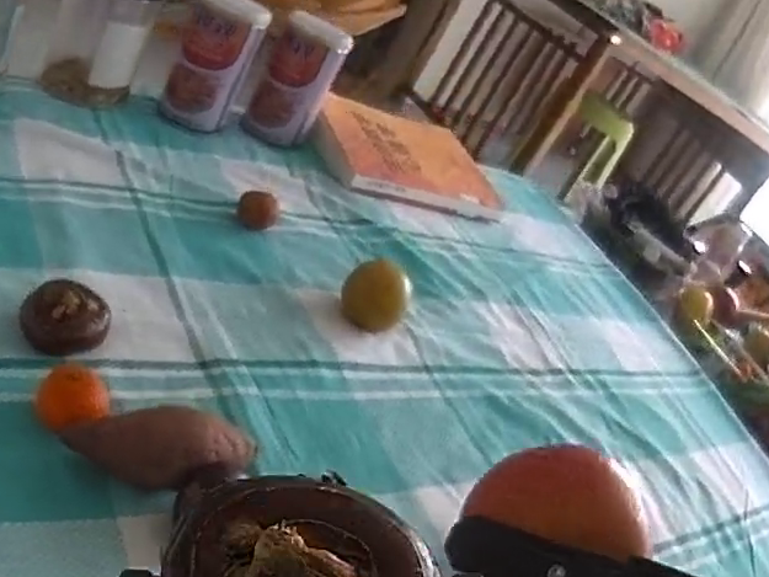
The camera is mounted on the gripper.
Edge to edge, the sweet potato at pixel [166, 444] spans 3.8 cm.
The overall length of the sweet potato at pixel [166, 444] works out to 7.2 cm.
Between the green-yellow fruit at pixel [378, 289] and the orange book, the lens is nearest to the green-yellow fruit.
